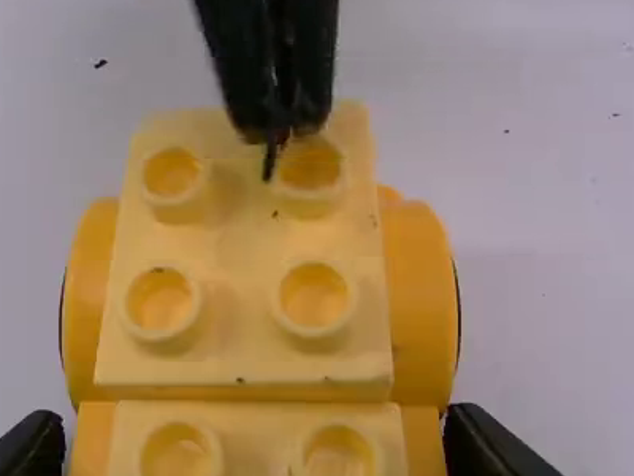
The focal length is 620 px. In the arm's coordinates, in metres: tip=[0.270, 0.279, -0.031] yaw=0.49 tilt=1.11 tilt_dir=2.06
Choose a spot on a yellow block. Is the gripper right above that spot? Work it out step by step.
Yellow block: at (246, 284)
Going straight down, the gripper lands at: (261, 444)
Error right in the image ≈ -0.002 m
Error up in the image ≈ 0.005 m
Image right, in the arm's axes = (cos(yaw), sin(yaw)) = (cos(0.49), sin(0.49)) = (0.882, 0.471)
Image up, in the arm's axes = (-sin(yaw), cos(yaw)) = (-0.471, 0.882)
Move = error right × image right + error up × image up = -0.002 × (0.882, 0.471) + 0.005 × (-0.471, 0.882) = (-0.004, 0.003) m
New position = tip + move = (0.270, 0.279) + (-0.004, 0.003) = (0.266, 0.282) m
Distance to move = √((-0.004)² + 0.003²) = 0.005 m
Lined up (within 0.02 m)? 0.005 < 0.02, so yes
